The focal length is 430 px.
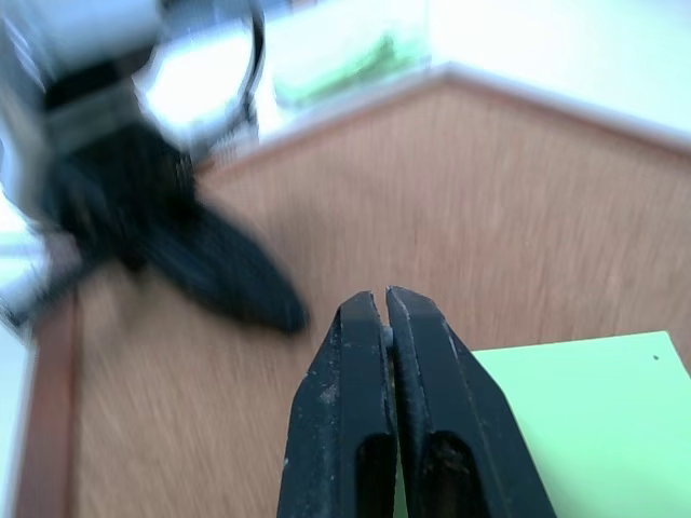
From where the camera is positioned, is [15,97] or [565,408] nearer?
[565,408]

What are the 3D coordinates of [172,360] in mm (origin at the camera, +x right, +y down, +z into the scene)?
(-63, 38, 159)

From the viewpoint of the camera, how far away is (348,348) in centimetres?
7.2

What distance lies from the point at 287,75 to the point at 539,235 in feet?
0.99

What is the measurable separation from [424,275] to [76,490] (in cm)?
13.6

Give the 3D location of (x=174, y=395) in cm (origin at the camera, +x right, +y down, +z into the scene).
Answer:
(-5.8, 4.7, 14.7)

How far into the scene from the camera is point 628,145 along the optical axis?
20.7 cm

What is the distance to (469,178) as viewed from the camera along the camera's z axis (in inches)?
8.37

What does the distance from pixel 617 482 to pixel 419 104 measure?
0.26 meters

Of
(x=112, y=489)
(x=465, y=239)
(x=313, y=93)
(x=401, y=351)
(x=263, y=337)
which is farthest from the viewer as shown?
(x=313, y=93)

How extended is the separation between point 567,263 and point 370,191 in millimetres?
100

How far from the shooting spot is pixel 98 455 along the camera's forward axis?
0.14 metres

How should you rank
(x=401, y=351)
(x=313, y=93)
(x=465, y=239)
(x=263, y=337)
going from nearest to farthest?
(x=401, y=351), (x=263, y=337), (x=465, y=239), (x=313, y=93)

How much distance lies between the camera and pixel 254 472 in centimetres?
12.3

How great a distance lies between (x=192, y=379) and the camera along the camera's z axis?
0.15 meters

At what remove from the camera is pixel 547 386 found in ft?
0.32

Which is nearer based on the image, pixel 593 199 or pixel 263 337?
pixel 263 337

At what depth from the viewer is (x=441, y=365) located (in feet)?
0.23

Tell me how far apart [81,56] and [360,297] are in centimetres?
11.6

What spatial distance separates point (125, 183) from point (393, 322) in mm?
112

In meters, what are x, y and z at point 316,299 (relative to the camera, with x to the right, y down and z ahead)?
(-0.009, 0.016, 0.170)

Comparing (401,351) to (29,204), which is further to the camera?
(29,204)

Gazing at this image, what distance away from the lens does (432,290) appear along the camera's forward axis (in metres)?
0.16
